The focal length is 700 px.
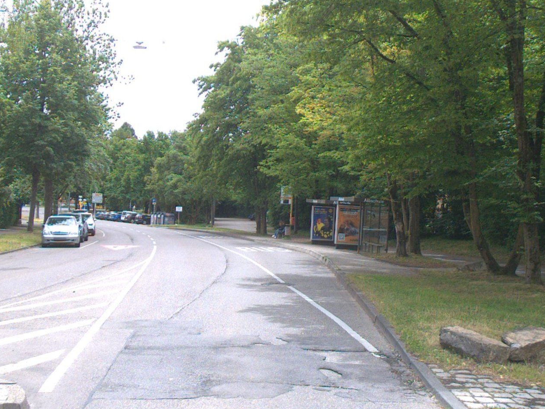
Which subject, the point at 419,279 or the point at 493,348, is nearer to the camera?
the point at 493,348

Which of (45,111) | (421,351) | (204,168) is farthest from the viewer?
(204,168)

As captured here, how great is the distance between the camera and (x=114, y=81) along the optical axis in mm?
47430

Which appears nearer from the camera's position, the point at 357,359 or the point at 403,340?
the point at 357,359

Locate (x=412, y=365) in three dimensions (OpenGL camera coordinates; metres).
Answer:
(1.48, -1.62, -7.43)

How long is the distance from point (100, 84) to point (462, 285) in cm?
3418

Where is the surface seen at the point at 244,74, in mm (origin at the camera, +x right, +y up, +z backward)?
(-2087, 9362, -52880)

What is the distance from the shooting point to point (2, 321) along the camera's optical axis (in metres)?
9.90

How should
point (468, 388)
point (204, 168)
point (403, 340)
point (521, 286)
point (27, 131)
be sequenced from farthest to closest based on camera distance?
point (204, 168)
point (27, 131)
point (521, 286)
point (403, 340)
point (468, 388)

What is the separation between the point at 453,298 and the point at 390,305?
1.92 meters

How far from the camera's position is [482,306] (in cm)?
1160

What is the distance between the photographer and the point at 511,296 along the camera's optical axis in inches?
577

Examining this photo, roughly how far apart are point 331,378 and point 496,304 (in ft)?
21.3

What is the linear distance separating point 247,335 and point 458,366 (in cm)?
298

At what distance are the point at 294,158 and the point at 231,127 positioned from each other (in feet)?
40.4

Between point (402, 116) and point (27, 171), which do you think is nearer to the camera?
point (402, 116)

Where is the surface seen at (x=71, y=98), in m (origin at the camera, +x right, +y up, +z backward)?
(-10.82, 5.44, -37.39)

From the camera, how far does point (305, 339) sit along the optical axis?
891cm

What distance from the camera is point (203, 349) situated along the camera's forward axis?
26.2 ft

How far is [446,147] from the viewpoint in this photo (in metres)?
19.3

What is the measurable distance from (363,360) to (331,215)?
3246 centimetres

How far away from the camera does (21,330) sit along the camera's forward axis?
9046mm

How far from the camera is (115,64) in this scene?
5030 centimetres
